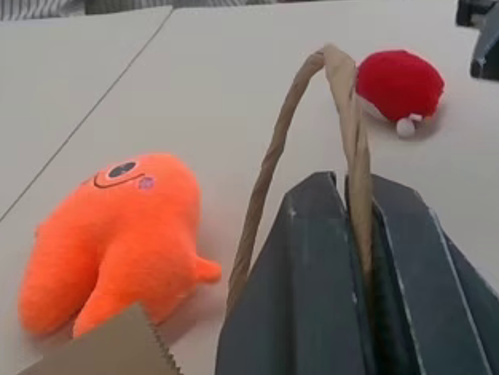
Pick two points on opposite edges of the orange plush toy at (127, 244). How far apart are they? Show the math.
Physical size ~ 8.6 cm
Edges: (27, 271), (196, 227)
Size in the image = sqrt((196 - 27)**2 + (271 - 227)**2) = 175 px
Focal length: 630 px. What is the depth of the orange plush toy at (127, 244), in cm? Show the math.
Depth = focal length * physical size / size in the image = 630 * 8.6 / 175 = 31.0 cm
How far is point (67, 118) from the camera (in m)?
0.524
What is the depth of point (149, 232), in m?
0.303
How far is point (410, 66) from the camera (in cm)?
43.1
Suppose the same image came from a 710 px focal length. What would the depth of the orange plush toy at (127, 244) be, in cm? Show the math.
Depth = focal length * physical size / size in the image = 710 * 8.6 / 175 = 34.9 cm
